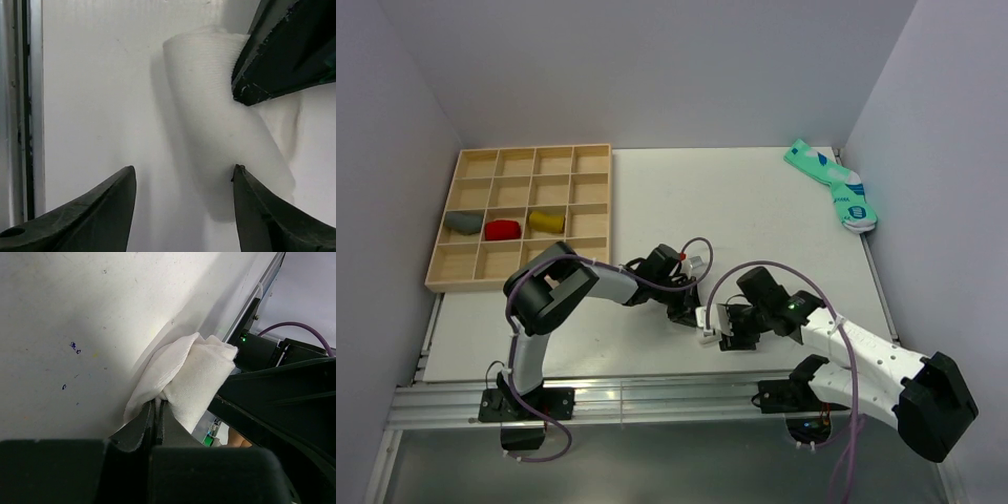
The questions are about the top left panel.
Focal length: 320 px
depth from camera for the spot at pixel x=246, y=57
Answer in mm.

142mm.

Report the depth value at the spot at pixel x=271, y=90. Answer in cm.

14.9cm.

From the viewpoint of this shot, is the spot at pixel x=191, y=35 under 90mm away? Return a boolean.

False

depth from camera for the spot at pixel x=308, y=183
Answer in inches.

7.5in.

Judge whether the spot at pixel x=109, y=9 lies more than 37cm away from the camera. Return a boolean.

False

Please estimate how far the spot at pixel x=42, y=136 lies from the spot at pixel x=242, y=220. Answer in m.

0.117m.

